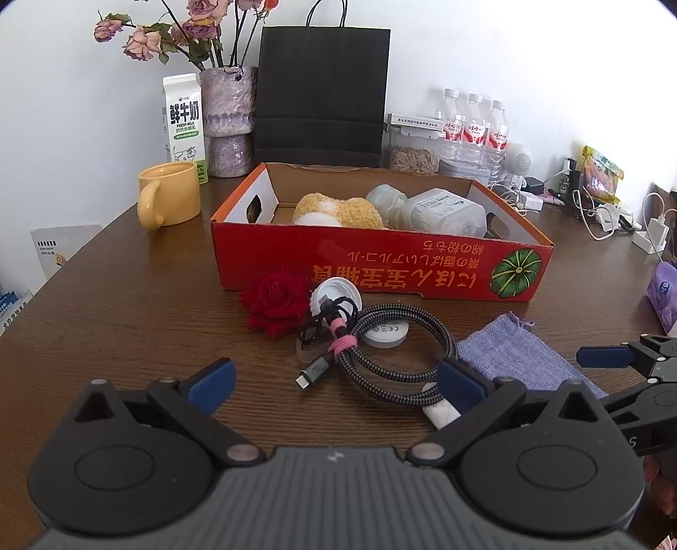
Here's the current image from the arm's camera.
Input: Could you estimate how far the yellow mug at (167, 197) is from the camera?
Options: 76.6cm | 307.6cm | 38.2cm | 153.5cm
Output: 38.2cm
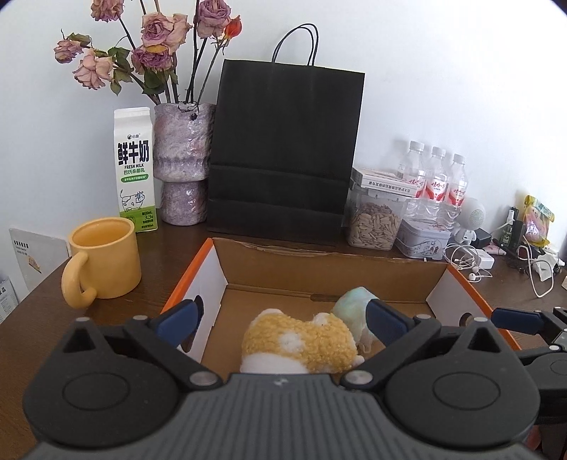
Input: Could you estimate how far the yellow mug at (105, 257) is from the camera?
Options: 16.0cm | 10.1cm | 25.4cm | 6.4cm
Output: 25.4cm
